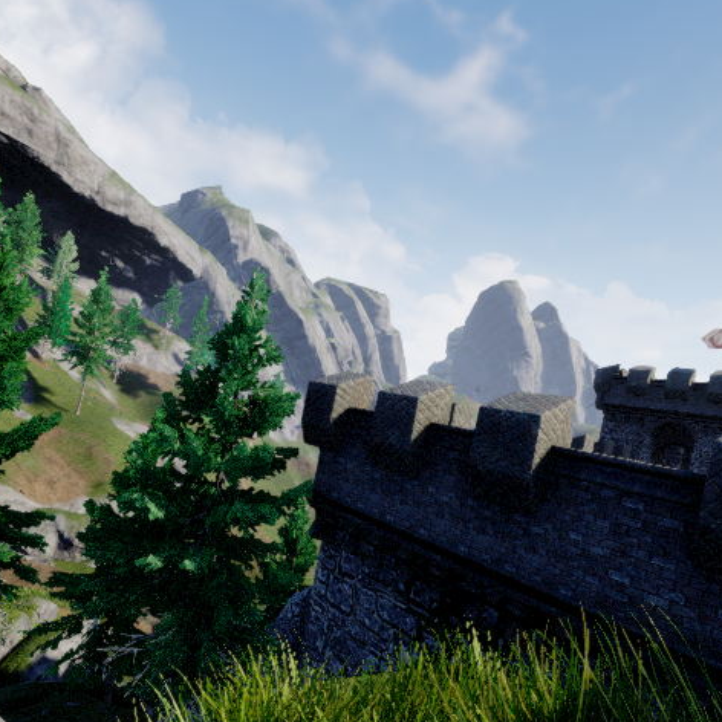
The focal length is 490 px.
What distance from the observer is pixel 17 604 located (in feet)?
78.0

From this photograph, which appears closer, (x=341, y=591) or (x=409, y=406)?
(x=409, y=406)

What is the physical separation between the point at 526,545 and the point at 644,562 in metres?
2.02

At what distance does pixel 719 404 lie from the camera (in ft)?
102

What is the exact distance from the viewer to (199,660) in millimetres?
9946

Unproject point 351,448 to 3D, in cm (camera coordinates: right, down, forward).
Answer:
(-25, 243, 1298)

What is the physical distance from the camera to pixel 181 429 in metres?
12.7

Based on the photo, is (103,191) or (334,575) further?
(103,191)

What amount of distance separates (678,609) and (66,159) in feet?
289

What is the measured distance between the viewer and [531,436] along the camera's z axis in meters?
8.61

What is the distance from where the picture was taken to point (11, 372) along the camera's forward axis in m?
10.9

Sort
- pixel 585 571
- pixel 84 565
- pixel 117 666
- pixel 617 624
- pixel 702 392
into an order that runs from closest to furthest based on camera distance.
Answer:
pixel 617 624 < pixel 585 571 < pixel 117 666 < pixel 702 392 < pixel 84 565

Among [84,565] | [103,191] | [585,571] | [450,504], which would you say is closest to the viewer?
[585,571]

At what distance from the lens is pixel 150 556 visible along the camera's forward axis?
33.2 feet

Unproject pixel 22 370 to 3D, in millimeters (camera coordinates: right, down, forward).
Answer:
(-8743, 347, 12960)

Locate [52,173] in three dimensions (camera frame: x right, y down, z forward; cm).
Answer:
(-4317, -2572, 7314)

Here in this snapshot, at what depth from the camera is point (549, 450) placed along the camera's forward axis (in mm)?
8851

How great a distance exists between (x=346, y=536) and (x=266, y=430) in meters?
3.68

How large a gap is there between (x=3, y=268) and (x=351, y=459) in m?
9.35

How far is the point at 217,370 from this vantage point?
1359 cm

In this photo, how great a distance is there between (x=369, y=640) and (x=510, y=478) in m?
6.22

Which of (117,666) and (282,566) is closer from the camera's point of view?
(117,666)

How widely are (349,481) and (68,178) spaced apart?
79786 millimetres
